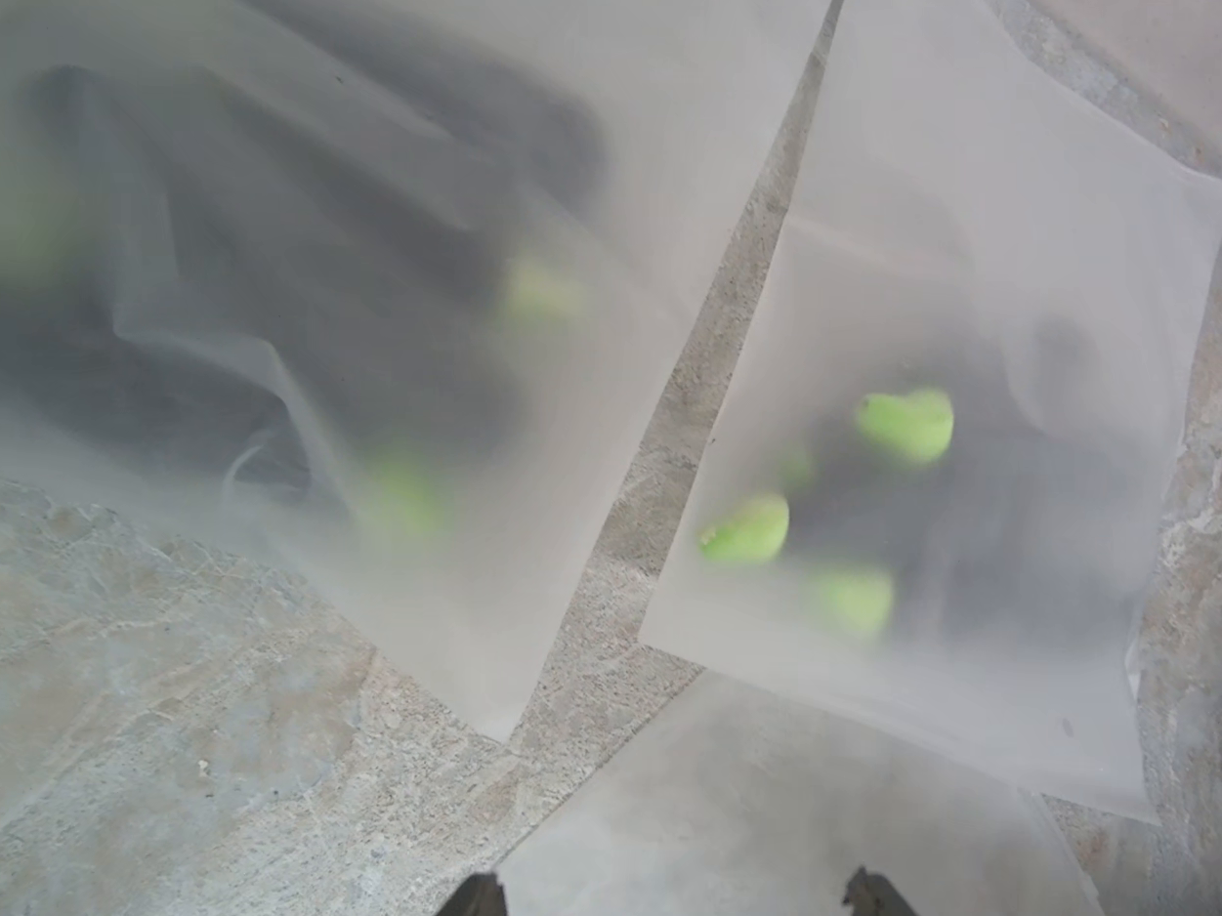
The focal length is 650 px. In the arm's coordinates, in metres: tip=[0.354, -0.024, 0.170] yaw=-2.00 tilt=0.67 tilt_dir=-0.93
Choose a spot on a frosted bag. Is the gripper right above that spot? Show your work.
Frosted bag: at (824, 585)
Where the gripper would land: (530, 721)
Gap right in the image ~ 0.121 m
Gap up in the image ~ 0.045 m
Image right, in the arm's axes = (cos(yaw), sin(yaw)) = (cos(-2.00), sin(-2.00)) = (-0.416, -0.909)
Image up, in the arm's axes = (-sin(yaw), cos(yaw)) = (0.909, -0.416)
Move = gap right * image right + gap up * image up = 0.121 * (-0.416, -0.909) + 0.045 * (0.909, -0.416) = (-0.009, -0.129) m
Goal = tip + move = (0.354, -0.024) + (-0.009, -0.129) = (0.345, -0.153) m
Distance to move = sqrt((-0.009)**2 + (-0.129)**2) = 0.129 m
Lined up (within 0.02 m)? 0.129 >= 0.02, so no
